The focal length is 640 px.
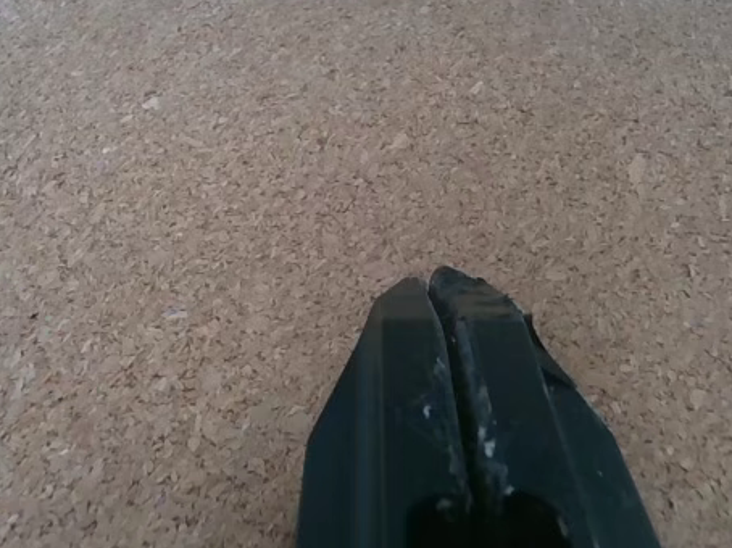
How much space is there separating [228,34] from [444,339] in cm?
12.5

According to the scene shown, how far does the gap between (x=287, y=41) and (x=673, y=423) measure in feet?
0.416

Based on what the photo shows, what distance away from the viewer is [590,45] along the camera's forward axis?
154 mm

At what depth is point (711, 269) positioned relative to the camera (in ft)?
0.371

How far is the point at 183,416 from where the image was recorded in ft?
0.342

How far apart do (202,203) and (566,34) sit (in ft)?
0.329

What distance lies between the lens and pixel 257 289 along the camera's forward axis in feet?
0.387

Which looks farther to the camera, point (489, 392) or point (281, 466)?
point (281, 466)

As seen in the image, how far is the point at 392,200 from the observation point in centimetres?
12.8

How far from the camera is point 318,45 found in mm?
162

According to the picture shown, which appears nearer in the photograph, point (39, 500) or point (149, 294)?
point (39, 500)

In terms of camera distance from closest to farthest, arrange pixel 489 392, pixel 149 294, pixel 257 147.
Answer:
pixel 489 392
pixel 149 294
pixel 257 147

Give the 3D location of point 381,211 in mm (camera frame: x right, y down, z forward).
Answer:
(3, -12, 127)

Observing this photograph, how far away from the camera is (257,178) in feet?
0.442

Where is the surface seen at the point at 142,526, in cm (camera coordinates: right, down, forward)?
(-3.3, 3.7, 9.5)

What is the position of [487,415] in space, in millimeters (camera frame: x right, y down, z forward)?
(12, 14, 64)

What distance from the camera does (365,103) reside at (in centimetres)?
14.6

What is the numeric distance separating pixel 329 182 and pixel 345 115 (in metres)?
0.021

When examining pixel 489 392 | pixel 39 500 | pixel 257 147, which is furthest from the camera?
pixel 257 147

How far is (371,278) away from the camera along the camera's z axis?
11.7 cm

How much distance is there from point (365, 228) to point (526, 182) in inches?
1.36

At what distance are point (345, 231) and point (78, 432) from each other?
0.058 meters

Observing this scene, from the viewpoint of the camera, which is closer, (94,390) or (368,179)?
(94,390)
